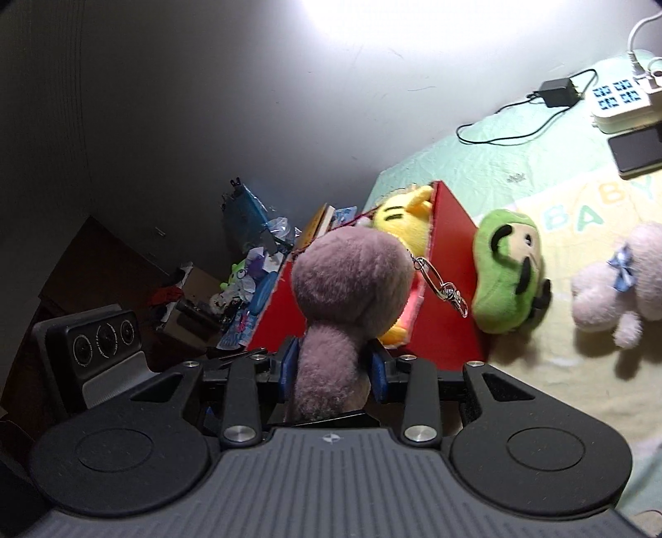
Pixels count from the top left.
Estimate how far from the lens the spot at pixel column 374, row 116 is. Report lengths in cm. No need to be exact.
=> ~67 centimeters
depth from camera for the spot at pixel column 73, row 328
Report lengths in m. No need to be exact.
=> ~0.12 meters
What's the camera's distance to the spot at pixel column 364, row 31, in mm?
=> ~494 millimeters
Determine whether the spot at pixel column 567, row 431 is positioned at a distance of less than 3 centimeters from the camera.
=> no
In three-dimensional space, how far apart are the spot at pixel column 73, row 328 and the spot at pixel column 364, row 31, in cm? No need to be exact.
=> ~67 centimeters
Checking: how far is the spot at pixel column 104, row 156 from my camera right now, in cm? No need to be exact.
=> ~124 centimeters
